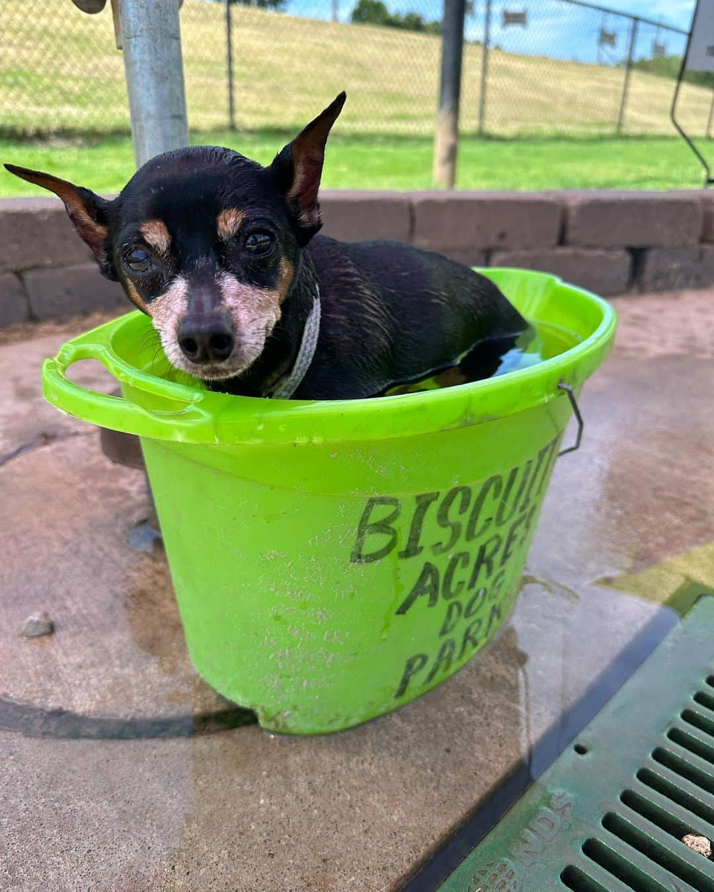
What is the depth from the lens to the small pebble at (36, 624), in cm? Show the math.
Edge pixels: (23, 625), (55, 625)
True span across the view ≈ 2.3 cm
Apparent span = 55 - 23 = 32 px
Focal length ≈ 710 px
Depth = focal length · true span / apparent span = 710 · 2.3 / 32 = 51.0 cm
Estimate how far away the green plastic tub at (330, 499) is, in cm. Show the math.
Edge pixels: (46, 359), (607, 356)
True span across the view ≈ 31.3 cm
Apparent span = √((607 - 46)² + (359 - 356)²) = 561 px
Depth = focal length · true span / apparent span = 710 · 31.3 / 561 = 39.6 cm
